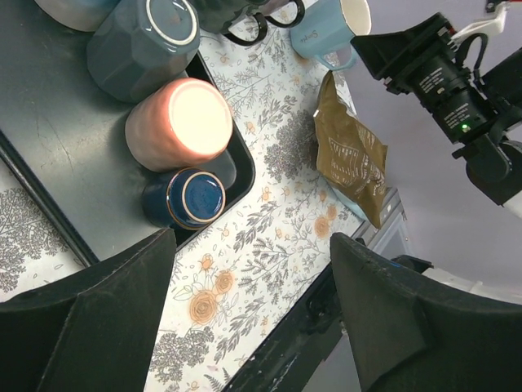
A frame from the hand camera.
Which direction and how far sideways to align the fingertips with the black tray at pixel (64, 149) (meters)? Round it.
left 0.18 m

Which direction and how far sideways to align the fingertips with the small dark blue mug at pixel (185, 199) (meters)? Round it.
left 0.06 m

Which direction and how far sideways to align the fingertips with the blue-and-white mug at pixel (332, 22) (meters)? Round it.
right 0.11 m

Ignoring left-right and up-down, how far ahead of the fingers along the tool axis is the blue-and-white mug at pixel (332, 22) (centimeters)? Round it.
41 cm

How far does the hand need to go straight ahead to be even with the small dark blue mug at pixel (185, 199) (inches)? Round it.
4 in

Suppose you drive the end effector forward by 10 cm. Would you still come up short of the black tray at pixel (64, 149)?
yep

